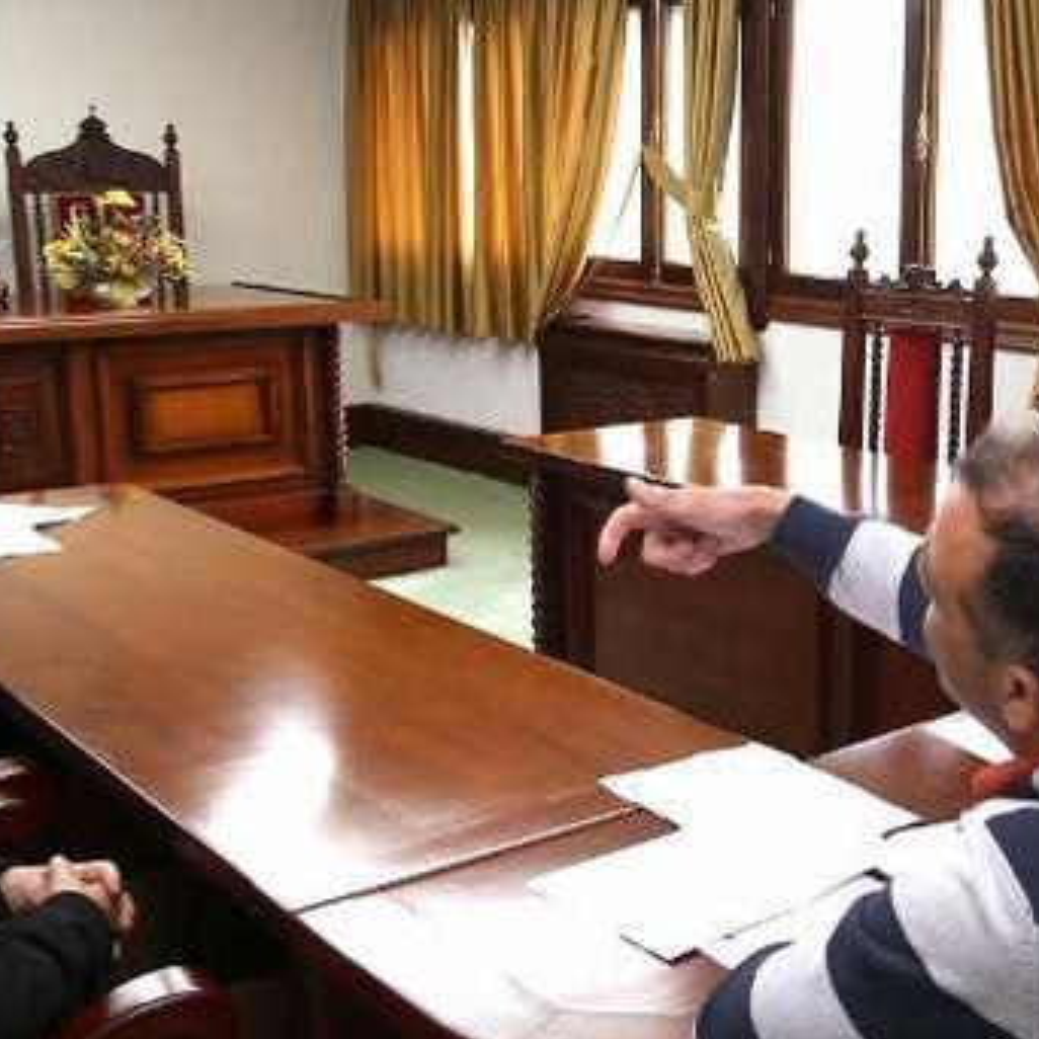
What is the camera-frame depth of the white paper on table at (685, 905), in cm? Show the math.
Edge pixels: (538, 889), (872, 863)
Physical size across the line of sight ≈ 28.0 cm
Size in the image = √((872 − 538)² + (889 − 863)²) = 335 px
Focal length ≈ 1790 px
Distance from the camera = focal length × physical size / size in the image = 1790 × 28.0 / 335 = 149.6 cm
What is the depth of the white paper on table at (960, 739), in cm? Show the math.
Edge pixels: (930, 720), (1009, 760)
Physical size across the line of sight ≈ 9.2 cm
Size in the image = √((1009 − 930)² + (760 − 720)²) = 89 px
Distance from the camera = focal length × physical size / size in the image = 1790 × 9.2 / 89 = 185.0 cm
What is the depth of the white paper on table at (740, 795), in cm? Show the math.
Edge pixels: (613, 795), (903, 809)
Physical size across the line of sight ≈ 27.2 cm
Size in the image = √((903 − 613)² + (809 − 795)²) = 290 px
Distance from the camera = focal length × physical size / size in the image = 1790 × 27.2 / 290 = 167.9 cm
